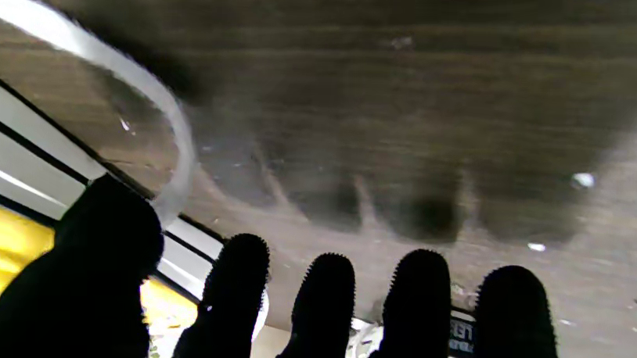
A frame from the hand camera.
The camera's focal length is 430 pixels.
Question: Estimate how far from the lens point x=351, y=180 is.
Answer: Its depth is about 13.1 cm.

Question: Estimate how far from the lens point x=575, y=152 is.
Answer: Its depth is about 9.5 cm.

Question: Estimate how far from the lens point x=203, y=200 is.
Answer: Its depth is about 18.8 cm.

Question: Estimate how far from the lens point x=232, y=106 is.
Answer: Its depth is about 11.3 cm.

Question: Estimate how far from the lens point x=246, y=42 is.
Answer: Its depth is about 9.1 cm.

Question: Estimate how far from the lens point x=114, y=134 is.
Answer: Its depth is about 15.1 cm.

